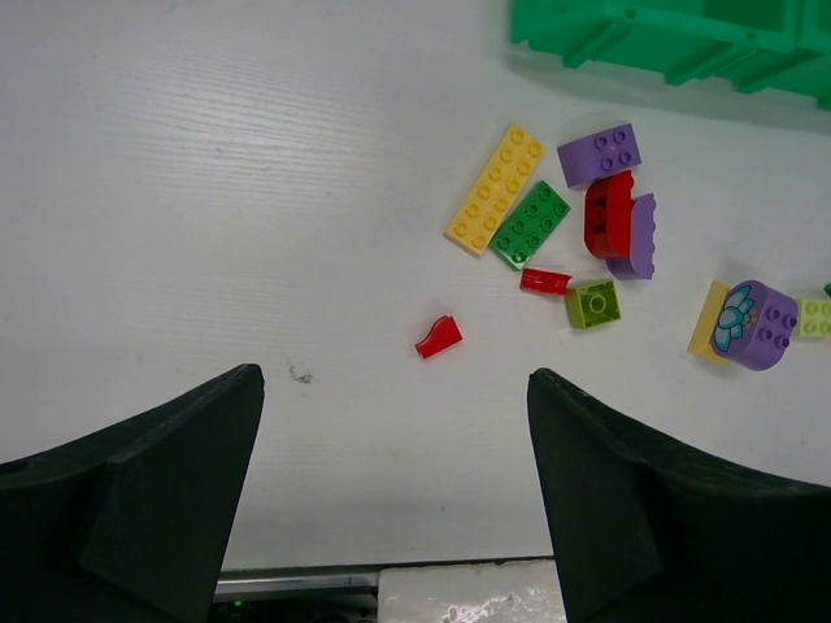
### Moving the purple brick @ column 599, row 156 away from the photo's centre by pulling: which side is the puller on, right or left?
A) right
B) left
A) right

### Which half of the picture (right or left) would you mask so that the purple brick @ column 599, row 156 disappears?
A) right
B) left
A) right

